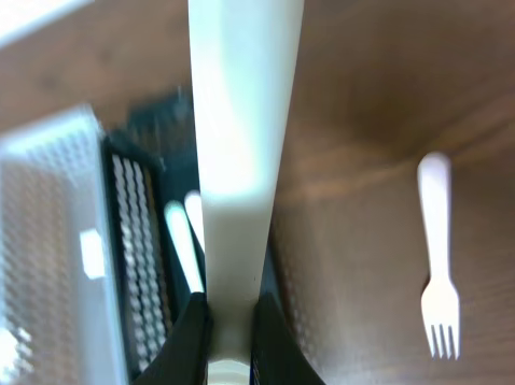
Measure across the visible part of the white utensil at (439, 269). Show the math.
Physical span ≈ 16.6 cm
Opposite edges: (436, 153), (442, 357)
Apparent span = √((442 − 436)² + (357 − 153)²) = 204 px
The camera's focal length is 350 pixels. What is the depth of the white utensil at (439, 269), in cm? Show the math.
Distance from the camera = focal length × physical span ÷ apparent span = 350 × 16.6 ÷ 204 = 28.5 cm
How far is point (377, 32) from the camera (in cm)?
33.2
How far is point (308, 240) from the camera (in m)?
0.32
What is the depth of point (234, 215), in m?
0.08
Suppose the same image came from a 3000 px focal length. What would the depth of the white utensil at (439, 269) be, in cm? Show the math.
Distance from the camera = focal length × physical span ÷ apparent span = 3000 × 16.6 ÷ 204 = 244.1 cm
